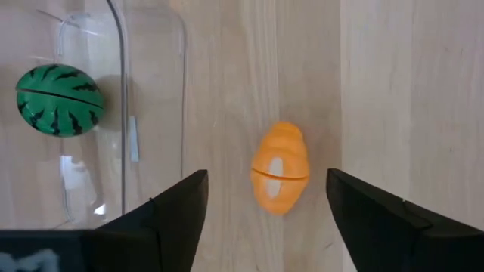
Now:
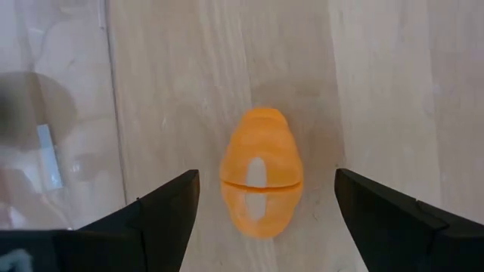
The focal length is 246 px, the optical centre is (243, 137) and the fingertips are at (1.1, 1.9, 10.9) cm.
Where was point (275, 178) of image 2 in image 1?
[289, 171]
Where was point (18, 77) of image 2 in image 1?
[117, 79]
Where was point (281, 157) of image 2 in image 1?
[294, 158]
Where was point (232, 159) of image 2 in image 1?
[260, 155]
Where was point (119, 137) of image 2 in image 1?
[182, 130]
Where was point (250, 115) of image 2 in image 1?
[276, 126]
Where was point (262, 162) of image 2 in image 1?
[280, 159]
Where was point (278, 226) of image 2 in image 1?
[286, 206]
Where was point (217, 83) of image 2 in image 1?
[256, 102]
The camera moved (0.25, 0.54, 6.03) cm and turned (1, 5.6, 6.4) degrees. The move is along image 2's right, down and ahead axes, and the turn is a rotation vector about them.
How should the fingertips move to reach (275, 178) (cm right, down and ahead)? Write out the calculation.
Match in image 1: (289, 171)
Lens distortion: small
Without the rotation = (289, 171) rotated by (-1, -5.6, -6.4) degrees = (268, 171)
Shift in x = 268 - 275 = -7 px, too small to triangulate
Depth ~ 11.1 cm
Right of the camera = (x - centre x) * depth / focal length = (275 - 243) * 11.1 / 246 = 1.4 cm
Down from the camera = (y - centre y) * depth / focal length = (178 - 137) * 11.1 / 246 = 1.8 cm
Offset = (right, down, depth) - fingertips = (1.4, 1.8, 11.1) - (1.1, 1.9, 10.9) = (0.3, -0.1, 0.2) cm
Would closing now pinch that exact spot? yes
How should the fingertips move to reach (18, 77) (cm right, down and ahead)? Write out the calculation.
Match in image 1: (117, 79)
Lens distortion: small
Without the rotation = (117, 79) rotated by (-1, -5.6, -6.4) degrees = (80, 97)
Shift in x = 80 - 18 = 62 px
Pixels from centre = 80 - 243 = -163 px
Depth = (focal length * move right - pixels from centre * move ahead) / shift = (246 * 0.25 - (-163) * 6.03) / 62 = (61.5 - (-982.89)) / 62 = 1044.39 / 62 = 16.8 cm
Right of the camera = (x - centre x) * depth / focal length = (18 - 243) * 16.8 / 246 = -15.4 cm
Down from the camera = (y - centre y) * depth / focal length = (77 - 137) * 16.8 / 246 = -4.1 cm
Offset = (right, down, depth) - fingertips = (-15.4, -4.1, 16.8) - (1.1, 1.9, 10.9) = (-16.5, -6.0, 5.9) cm
Would closing now pinch that exact spot? no
